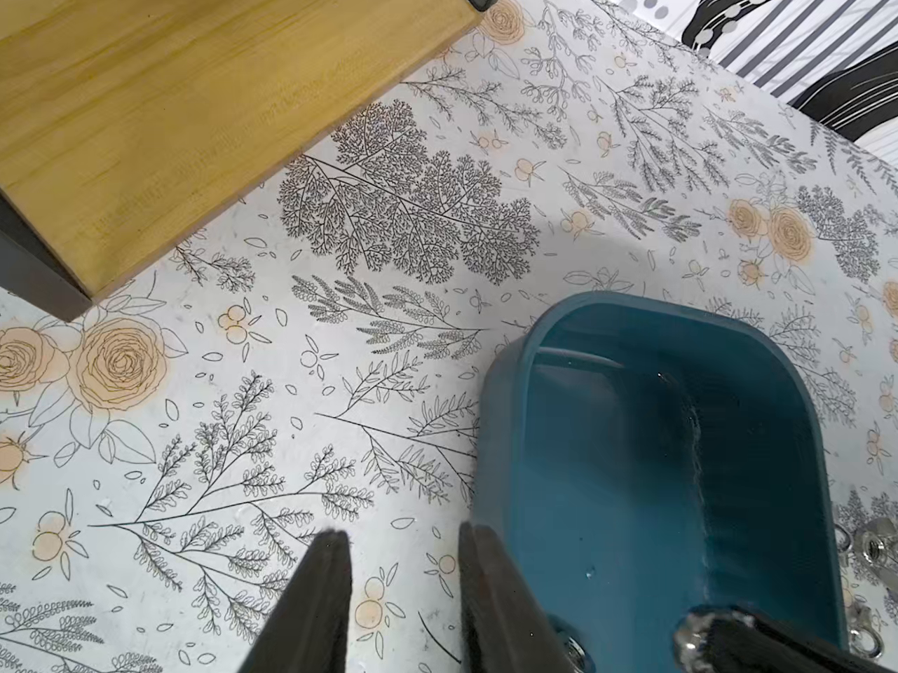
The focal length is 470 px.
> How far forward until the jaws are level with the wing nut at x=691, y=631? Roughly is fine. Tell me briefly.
Something like 4 centimeters.
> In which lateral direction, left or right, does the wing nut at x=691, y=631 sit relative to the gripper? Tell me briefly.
My answer: right.
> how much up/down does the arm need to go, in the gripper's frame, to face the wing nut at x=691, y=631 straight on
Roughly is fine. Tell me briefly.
9 centimeters down relative to the gripper axis.
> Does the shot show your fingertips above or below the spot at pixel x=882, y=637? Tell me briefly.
In the shot, the fingertips are above the spot at pixel x=882, y=637.
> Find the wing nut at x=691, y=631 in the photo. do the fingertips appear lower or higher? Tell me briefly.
The fingertips are higher in the photo.
